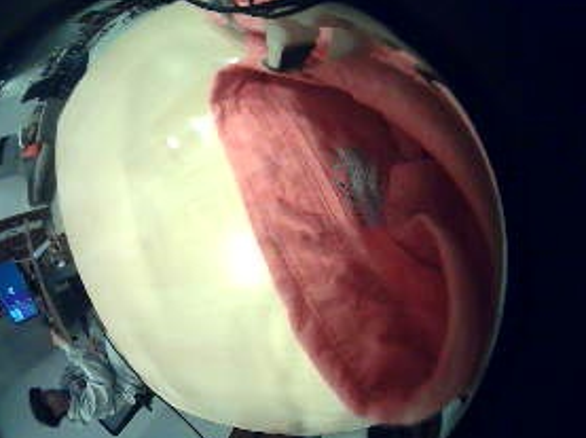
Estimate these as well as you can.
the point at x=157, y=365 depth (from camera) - 100 mm.
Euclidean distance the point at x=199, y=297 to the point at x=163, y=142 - 120 mm.
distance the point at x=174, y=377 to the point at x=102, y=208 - 254 mm.
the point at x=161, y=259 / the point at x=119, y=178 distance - 88 mm.
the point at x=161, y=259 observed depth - 90 mm.
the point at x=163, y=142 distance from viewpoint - 85 mm.
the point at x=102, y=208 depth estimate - 85 mm.
